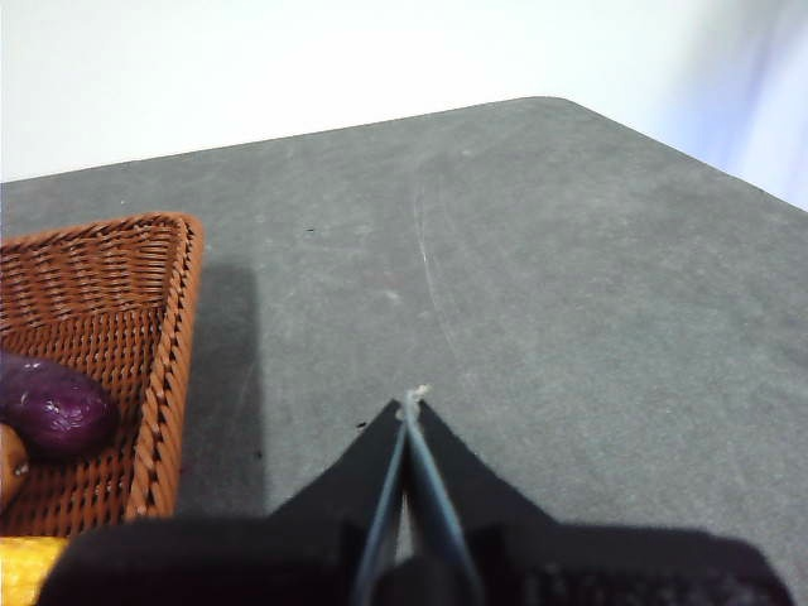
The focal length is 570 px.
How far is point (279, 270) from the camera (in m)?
0.43
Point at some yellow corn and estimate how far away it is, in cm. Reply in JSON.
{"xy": [27, 556], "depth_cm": 19.8}
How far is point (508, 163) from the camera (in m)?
0.58
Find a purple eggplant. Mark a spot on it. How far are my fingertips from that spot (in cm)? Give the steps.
Where the fingertips would meet: pixel (413, 410), depth ≈ 13.4 cm
Purple eggplant: pixel (59, 410), depth ≈ 25.4 cm
Forward = object depth − fingertip depth = 25.4 − 13.4 = 12.0 cm
Right of the fingertips ≈ -15.7 cm
Down from the fingertips ≈ 2.3 cm
Total distance = √(forward² + right² + down²) = √(12.0² + (-15.7)² + 2.3²) = 19.9 cm
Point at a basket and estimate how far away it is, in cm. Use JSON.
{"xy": [99, 296], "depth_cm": 37.7}
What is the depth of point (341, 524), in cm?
6.1
